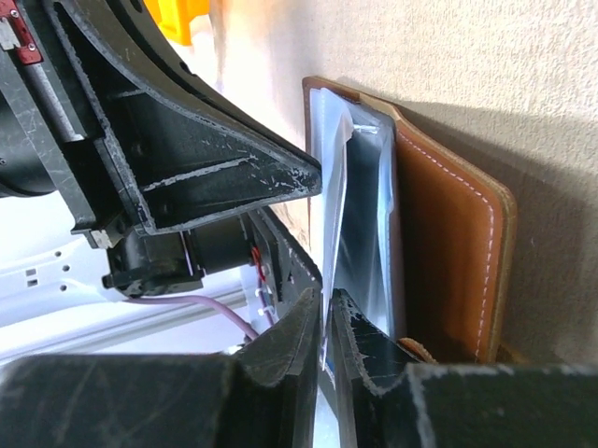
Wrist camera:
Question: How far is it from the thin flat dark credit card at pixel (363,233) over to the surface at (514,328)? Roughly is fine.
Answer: 54mm.

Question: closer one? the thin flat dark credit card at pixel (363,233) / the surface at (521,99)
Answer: The surface at (521,99).

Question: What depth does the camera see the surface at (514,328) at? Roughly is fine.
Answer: 106mm.

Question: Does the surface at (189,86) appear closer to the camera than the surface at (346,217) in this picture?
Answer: Nope.

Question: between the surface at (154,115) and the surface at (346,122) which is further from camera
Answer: The surface at (154,115).

